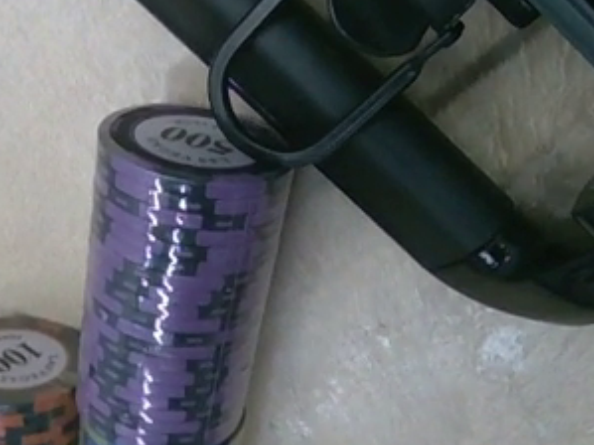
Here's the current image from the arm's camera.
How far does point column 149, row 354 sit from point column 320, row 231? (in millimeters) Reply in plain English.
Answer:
The distance is about 49 millimeters.
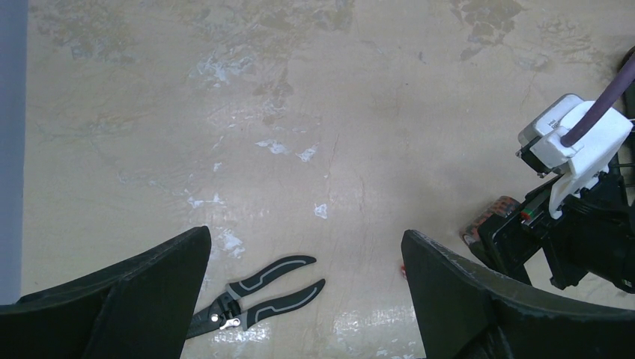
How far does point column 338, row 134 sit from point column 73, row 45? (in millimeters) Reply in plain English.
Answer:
The distance is about 334 millimeters.
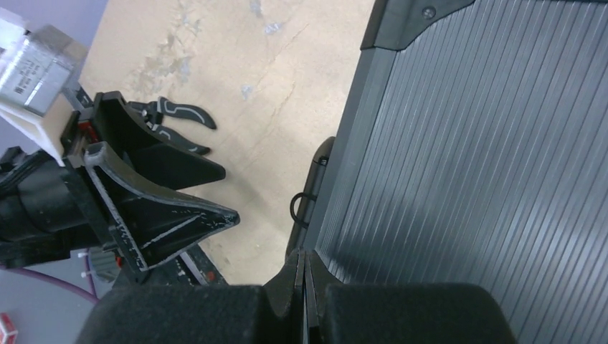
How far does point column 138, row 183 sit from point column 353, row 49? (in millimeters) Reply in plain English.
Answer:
The distance is about 206 millimeters.
